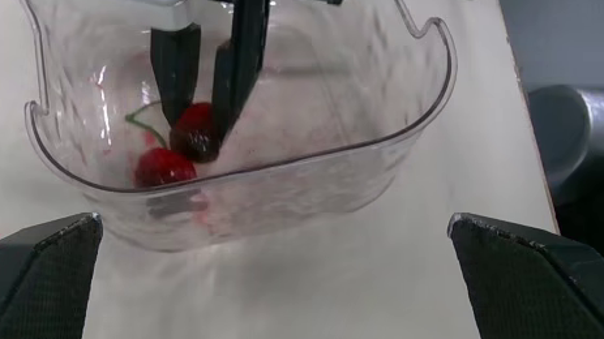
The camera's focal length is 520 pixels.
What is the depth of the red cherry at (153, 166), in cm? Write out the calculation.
Physical size ≈ 2.6 cm
Opposite edges: (135, 170), (189, 161)
Size in the image = √((189 − 135)² + (170 − 161)²) = 55 px
Distance from the camera = focal length × physical size ÷ size in the image = 520 × 2.6 ÷ 55 = 24.6 cm
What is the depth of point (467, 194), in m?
0.228
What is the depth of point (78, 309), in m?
0.089
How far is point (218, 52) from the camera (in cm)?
20.7
